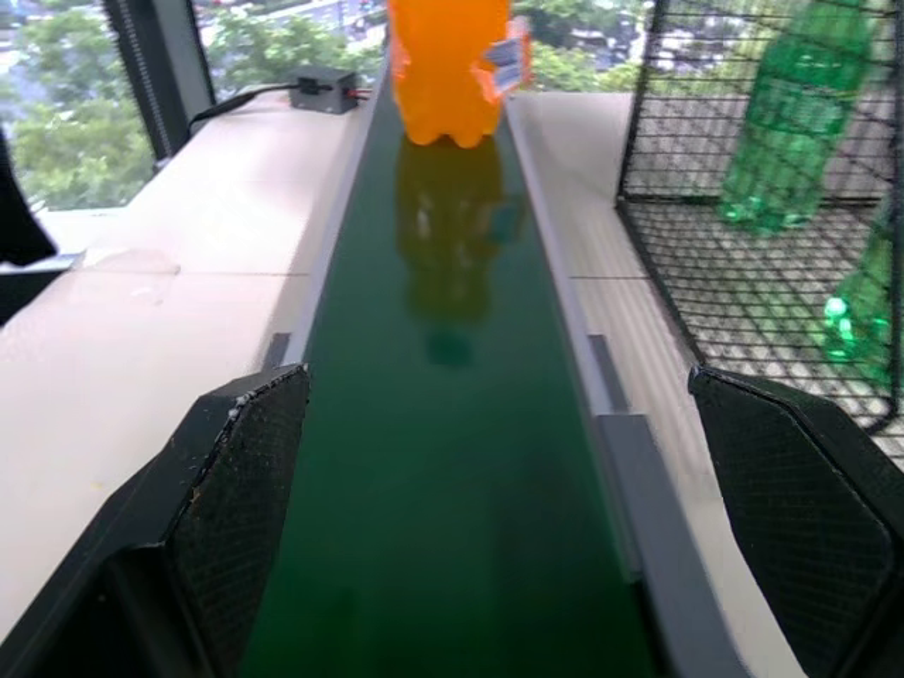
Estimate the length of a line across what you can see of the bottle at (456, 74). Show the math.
True span: about 7.7 cm
Opposite edges: (393, 74), (527, 74)
Span in the image = 527 - 393 = 134 px
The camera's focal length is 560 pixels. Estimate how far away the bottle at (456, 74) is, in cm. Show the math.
Depth = focal length * true span / span in the image = 560 * 7.7 / 134 = 32.2 cm
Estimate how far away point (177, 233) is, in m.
0.371
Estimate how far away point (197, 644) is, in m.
0.060
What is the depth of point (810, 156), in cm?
33.4
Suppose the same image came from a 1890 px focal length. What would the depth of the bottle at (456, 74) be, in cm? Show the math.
Depth = focal length * true span / span in the image = 1890 * 7.7 / 134 = 108.6 cm
